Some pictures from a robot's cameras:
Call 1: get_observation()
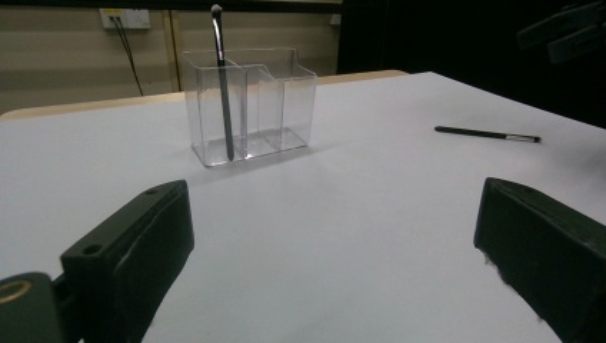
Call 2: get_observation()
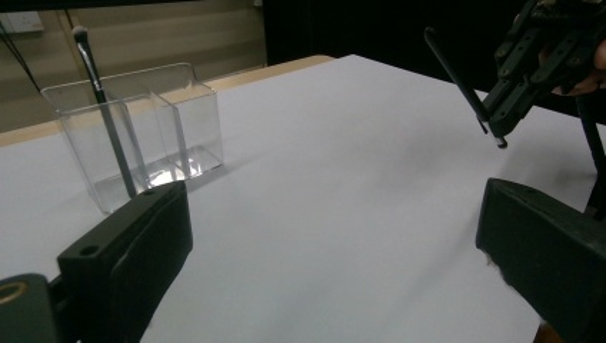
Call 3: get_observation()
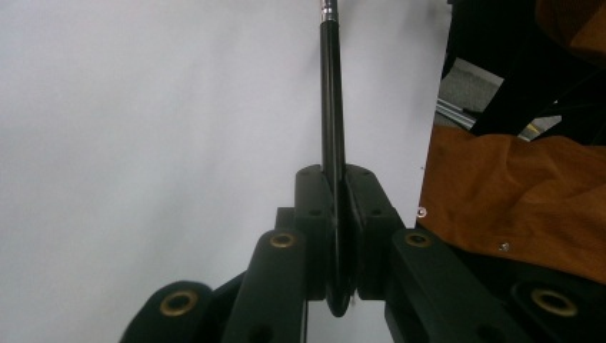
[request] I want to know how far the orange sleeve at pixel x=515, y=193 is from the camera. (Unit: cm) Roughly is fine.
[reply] The camera is separated from the orange sleeve at pixel x=515, y=193 by 30 cm.
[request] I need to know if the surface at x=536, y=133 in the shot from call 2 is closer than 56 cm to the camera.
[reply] Yes
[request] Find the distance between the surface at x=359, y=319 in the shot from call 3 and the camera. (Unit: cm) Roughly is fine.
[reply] The surface at x=359, y=319 in the shot from call 3 sits 16 cm from the camera.
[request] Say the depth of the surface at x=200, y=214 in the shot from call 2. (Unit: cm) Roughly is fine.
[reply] In camera coordinates, the surface at x=200, y=214 in the shot from call 2 has a depth of 28 cm.
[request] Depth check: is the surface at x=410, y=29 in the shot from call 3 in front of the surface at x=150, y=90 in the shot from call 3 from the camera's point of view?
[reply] No
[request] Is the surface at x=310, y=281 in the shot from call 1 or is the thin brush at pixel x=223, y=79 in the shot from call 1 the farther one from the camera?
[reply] Of the surface at x=310, y=281 in the shot from call 1 and the thin brush at pixel x=223, y=79 in the shot from call 1, the camera is farther from the thin brush at pixel x=223, y=79 in the shot from call 1.
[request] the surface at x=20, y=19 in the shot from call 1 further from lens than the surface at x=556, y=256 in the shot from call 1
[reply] Yes
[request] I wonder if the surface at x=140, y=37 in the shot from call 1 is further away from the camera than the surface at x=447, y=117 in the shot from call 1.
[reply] Yes
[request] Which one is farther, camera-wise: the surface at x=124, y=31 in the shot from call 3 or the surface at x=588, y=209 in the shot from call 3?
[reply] Between the surface at x=124, y=31 in the shot from call 3 and the surface at x=588, y=209 in the shot from call 3, the object deeper in the scene is the surface at x=588, y=209 in the shot from call 3.
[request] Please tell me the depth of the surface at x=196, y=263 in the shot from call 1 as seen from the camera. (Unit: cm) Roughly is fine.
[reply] The camera is separated from the surface at x=196, y=263 in the shot from call 1 by 22 cm.
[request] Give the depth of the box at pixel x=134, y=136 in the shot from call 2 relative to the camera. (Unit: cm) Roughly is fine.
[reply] The range from the camera to the box at pixel x=134, y=136 in the shot from call 2 is 26 cm.
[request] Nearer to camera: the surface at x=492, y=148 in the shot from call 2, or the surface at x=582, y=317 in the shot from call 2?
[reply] Of the surface at x=492, y=148 in the shot from call 2 and the surface at x=582, y=317 in the shot from call 2, nearest the camera position is the surface at x=582, y=317 in the shot from call 2.
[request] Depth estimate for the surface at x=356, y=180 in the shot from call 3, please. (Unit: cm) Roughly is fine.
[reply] Along the camera's viewing axis, the surface at x=356, y=180 in the shot from call 3 is 10 cm out.
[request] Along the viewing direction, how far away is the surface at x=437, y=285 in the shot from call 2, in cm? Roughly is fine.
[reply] The image puts the surface at x=437, y=285 in the shot from call 2 at a depth of 23 cm.
